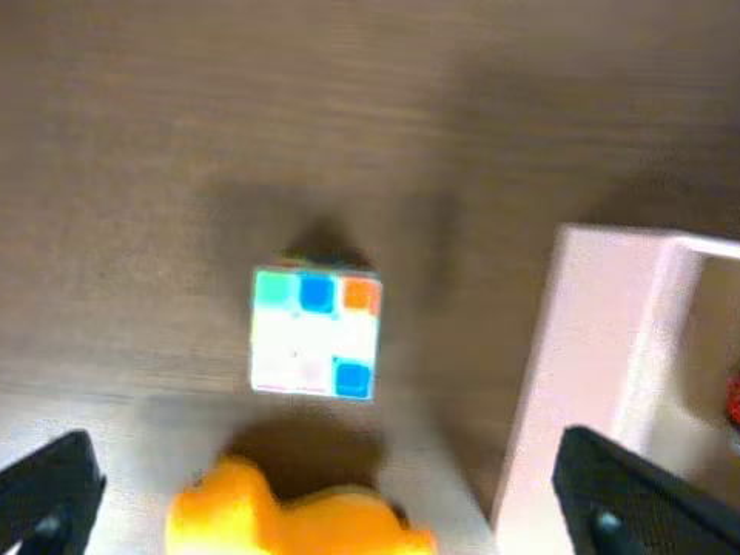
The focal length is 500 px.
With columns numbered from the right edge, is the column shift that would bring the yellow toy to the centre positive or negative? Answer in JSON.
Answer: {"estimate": "negative"}
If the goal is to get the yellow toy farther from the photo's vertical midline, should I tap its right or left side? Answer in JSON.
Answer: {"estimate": "right"}
